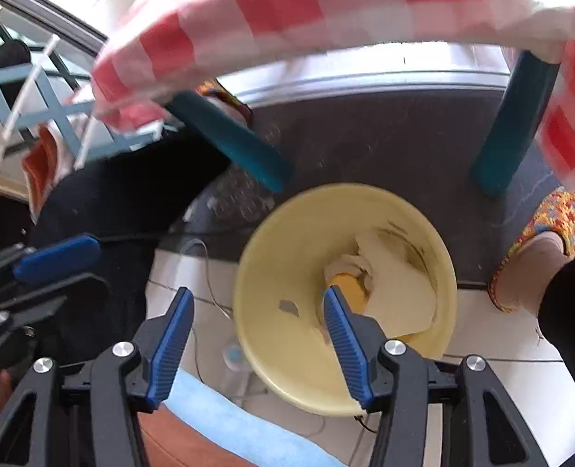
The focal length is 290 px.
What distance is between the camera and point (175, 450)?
0.139m

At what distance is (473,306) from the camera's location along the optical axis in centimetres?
38.4

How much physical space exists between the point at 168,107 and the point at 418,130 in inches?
17.33

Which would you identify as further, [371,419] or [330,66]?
[330,66]

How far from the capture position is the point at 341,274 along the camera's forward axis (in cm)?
42.2

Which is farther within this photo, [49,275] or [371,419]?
[371,419]

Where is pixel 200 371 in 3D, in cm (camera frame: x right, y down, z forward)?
(-18.9, 31.3, 57.0)

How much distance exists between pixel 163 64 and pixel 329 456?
0.351 m

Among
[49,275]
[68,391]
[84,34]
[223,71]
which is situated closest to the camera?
[68,391]

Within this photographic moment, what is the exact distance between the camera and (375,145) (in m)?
0.519

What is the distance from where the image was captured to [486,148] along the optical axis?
1.074ft

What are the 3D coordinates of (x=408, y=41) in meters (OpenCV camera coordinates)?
(0.080, -0.118, 0.138)

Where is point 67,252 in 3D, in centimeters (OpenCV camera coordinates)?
(-12.4, 1.2, 12.6)

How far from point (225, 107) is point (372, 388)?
2.145 ft

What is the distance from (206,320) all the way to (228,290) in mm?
88

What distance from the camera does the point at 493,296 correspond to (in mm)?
361

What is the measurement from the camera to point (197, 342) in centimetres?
59.1

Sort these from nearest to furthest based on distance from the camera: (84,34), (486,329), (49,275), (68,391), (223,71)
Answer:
(68,391) → (49,275) → (223,71) → (486,329) → (84,34)

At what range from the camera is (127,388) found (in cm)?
6.2

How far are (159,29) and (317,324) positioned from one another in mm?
423

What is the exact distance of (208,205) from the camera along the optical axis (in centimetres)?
67.7

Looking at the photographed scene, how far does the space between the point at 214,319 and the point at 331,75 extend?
61.5 cm

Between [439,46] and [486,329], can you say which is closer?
[486,329]
